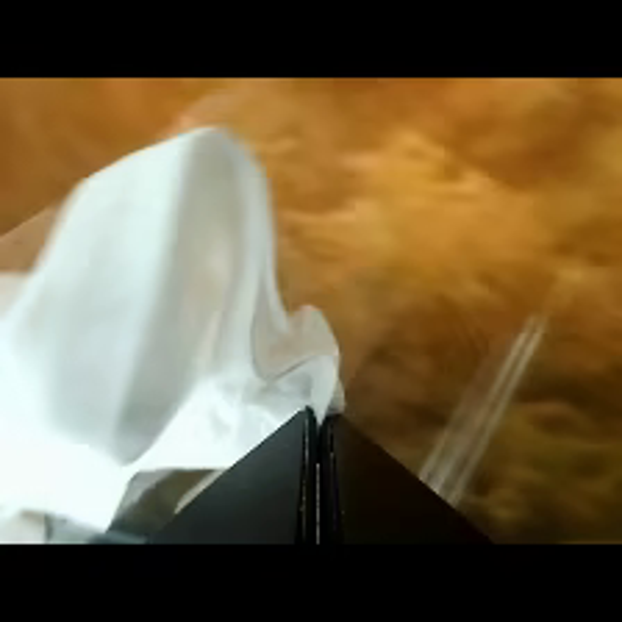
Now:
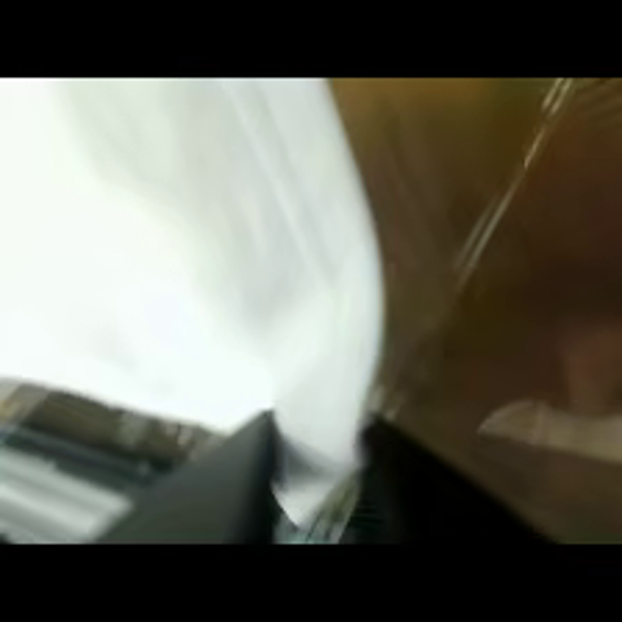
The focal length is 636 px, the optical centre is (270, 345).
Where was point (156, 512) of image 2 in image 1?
on the gripper
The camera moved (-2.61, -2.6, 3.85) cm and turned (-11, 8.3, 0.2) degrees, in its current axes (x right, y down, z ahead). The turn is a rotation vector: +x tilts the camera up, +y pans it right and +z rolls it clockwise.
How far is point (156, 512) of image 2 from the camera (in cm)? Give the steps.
Match in image 1: it moves with the camera, so can't triangulate
Depth by eye: about 11.3 cm
